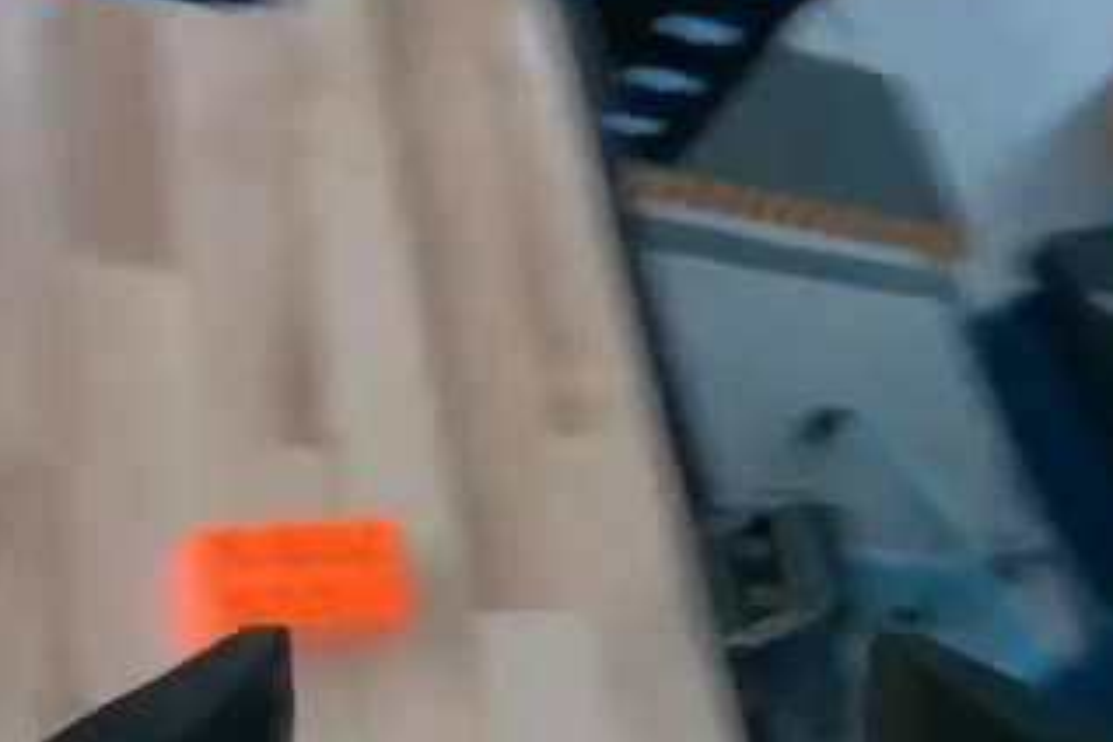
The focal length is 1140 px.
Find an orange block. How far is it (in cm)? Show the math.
Location: (316, 579)
Endpoints: (177, 590), (408, 572)
Size in the image = √((408 - 177)² + (590 - 572)²) = 232 px
Actual size ≈ 6.7 cm
Depth = focal length × actual size / size in the image = 1140 × 6.7 / 232 = 32.9 cm
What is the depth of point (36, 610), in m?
0.311
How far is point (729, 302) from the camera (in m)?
1.828
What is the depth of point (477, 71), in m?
0.500
